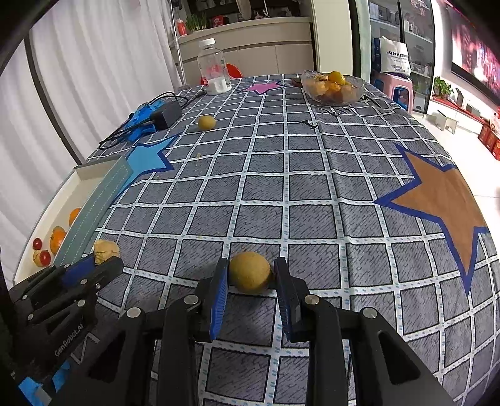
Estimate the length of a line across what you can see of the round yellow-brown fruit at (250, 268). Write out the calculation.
True span ≈ 2.6 cm
Opposite edges: (250, 251), (250, 294)
Span in pixels = 294 − 251 = 43 px
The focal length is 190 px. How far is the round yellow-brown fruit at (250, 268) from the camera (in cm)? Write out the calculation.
Depth = focal length × true span / span in pixels = 190 × 2.6 / 43 = 11.5 cm
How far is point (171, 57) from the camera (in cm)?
107.7
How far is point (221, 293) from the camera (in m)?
0.088
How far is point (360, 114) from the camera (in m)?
0.258
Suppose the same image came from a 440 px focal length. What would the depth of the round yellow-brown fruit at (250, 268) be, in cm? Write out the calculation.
Depth = focal length × true span / span in pixels = 440 × 2.6 / 43 = 26.6 cm
